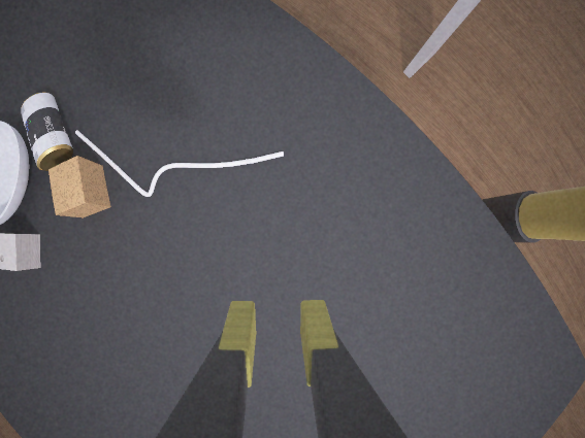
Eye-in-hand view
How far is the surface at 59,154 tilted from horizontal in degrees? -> 89°.
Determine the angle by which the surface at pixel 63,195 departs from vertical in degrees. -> 90°.
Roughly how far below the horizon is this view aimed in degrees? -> 86°.
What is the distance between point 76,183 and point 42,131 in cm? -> 12.4cm.
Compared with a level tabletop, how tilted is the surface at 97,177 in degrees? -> 90°.
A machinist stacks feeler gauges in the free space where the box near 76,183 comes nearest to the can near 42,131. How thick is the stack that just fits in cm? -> 3.1cm.
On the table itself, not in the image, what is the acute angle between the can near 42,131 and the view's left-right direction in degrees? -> 58°.
